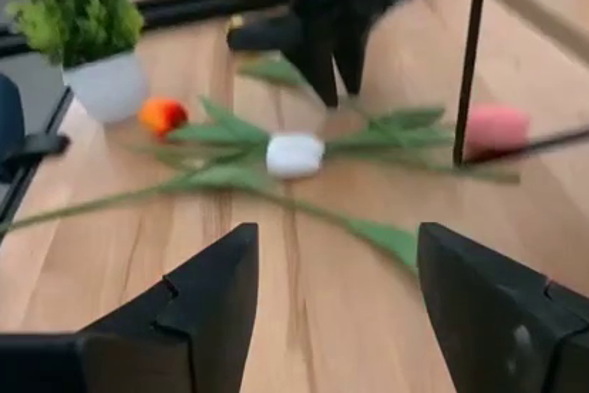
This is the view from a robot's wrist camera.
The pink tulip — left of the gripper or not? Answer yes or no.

No

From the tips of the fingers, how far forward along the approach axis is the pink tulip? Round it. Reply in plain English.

The forward offset of the pink tulip from the gripper's fingertips along the gripper's pointing direction is 9 inches.

